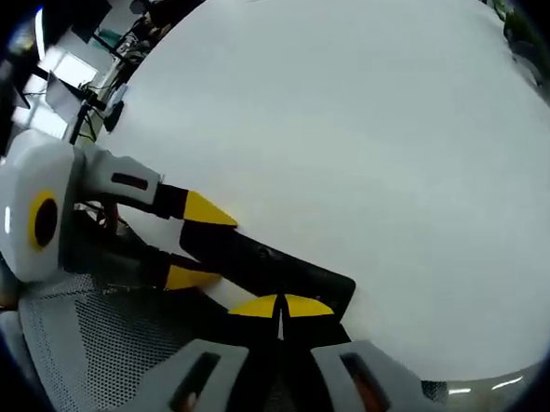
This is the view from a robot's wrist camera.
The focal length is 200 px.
1. How far is the remote @ (x=292, y=276) from where the picture was taken?
[A] 0.77 metres
[B] 0.13 metres
[C] 0.43 metres
[D] 0.24 metres
[B]
2. How do the point at (x=328, y=140) and the point at (x=219, y=100) compare, which is closer to the camera?
[A] the point at (x=328, y=140)
[B] the point at (x=219, y=100)
[A]
3. What's the spatial distance between the remote @ (x=292, y=276) and the point at (x=387, y=192)?
[A] 0.09 metres
[B] 0.02 metres
[C] 0.18 metres
[D] 0.05 metres
[A]
4. Please tell me the depth of the point at (x=155, y=107) as seen from the camera.
[A] 0.49 metres
[B] 0.28 metres
[B]
5. Which is closer to where the photo was taken from, the point at (x=216, y=155) or the point at (x=387, y=192)?
[A] the point at (x=216, y=155)
[B] the point at (x=387, y=192)
[B]
6. How much distance separates the camera from the point at (x=420, y=152)?
[A] 0.07 metres
[B] 0.20 metres
[C] 0.12 metres
[D] 0.34 metres
[C]
7. Tell me the distance from the viewpoint to the point at (x=379, y=79).
[A] 0.22 metres
[B] 0.09 metres
[C] 0.35 metres
[D] 0.14 metres
[D]
